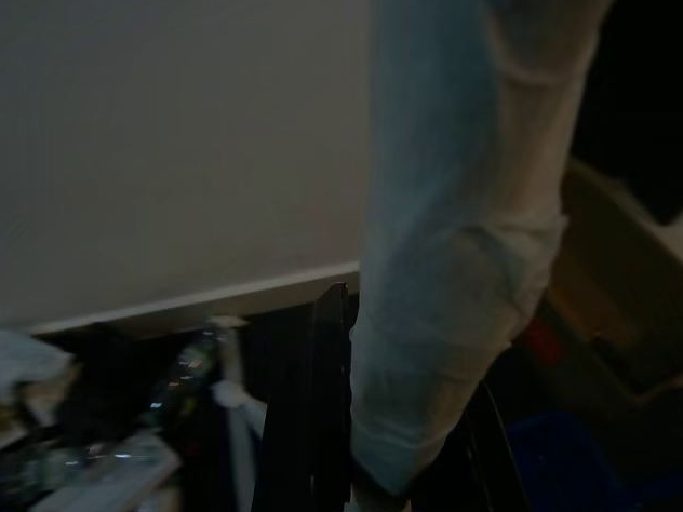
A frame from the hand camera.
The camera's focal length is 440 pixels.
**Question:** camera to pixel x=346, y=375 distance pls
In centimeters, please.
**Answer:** 7.0

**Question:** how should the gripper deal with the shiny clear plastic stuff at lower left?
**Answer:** Grip it lightly and lift slowly, since thin plastic can crumple or slip and it's lying among other clutter.

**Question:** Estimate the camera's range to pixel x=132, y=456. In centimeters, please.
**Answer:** 61.1

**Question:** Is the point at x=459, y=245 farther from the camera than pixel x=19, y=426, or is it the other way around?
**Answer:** pixel x=19, y=426

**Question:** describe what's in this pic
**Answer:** A dim, blurry view of a pale-sleeved arm reaching down in front of a plain wall, with clutter on the dark floor to the left and an open tan box and something blue to the right.

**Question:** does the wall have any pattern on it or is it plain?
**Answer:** The wall looks plain, with no visible pattern.

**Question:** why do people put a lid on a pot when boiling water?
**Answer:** The lid traps heat and steam, so the water boils faster and uses less energy.

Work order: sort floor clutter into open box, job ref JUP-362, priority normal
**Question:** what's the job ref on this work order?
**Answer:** The job ref is JUP-362.

